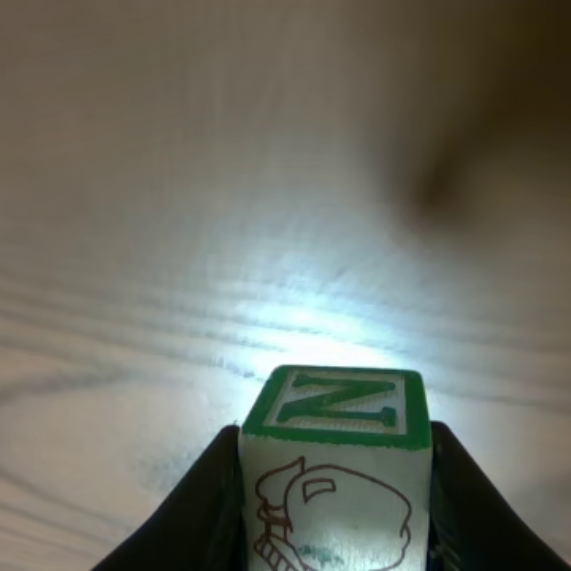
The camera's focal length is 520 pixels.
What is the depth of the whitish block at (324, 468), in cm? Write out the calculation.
True span ≈ 3.0 cm
Edges: (243, 468), (430, 468)
Span in the image = 430 − 243 = 187 px
Distance from the camera = focal length × true span / span in the image = 520 × 3.0 / 187 = 8.3 cm
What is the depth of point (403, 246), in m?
0.159
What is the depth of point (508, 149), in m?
0.145
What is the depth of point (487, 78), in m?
0.140
